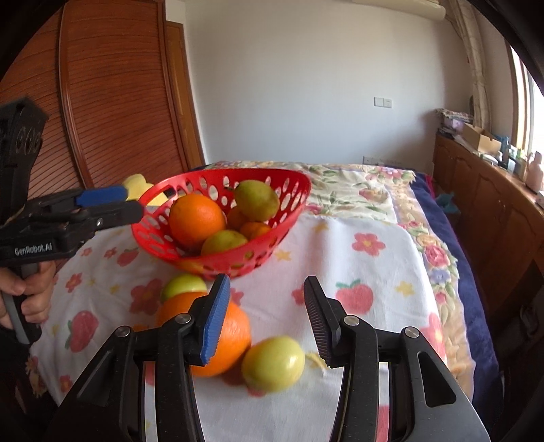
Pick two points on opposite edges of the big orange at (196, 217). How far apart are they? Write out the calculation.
Real size ≈ 7.7 cm
Edge pixels: (173, 237), (215, 202)
Apparent size = √((215 − 173)² + (237 − 202)²) = 55 px
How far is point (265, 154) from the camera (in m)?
2.167
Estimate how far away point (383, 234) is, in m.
0.308
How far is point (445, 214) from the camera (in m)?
1.069
